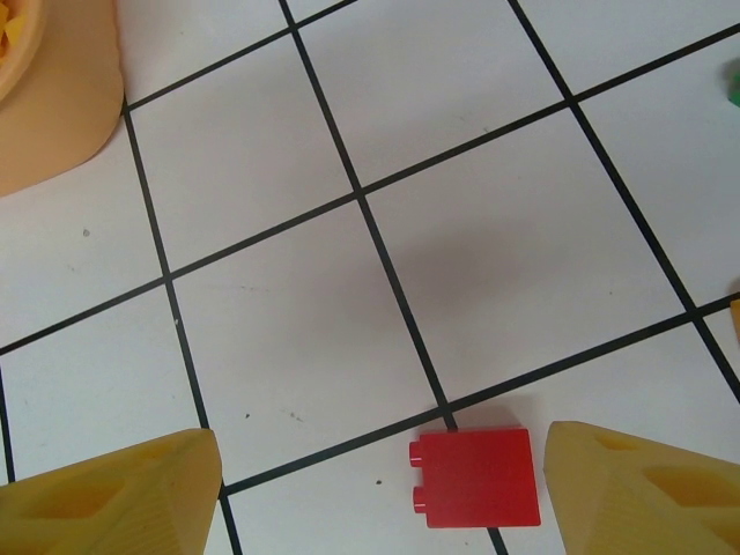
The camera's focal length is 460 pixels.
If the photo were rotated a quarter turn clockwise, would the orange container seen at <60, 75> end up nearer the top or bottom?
top
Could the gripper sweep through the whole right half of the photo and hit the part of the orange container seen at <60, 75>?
no
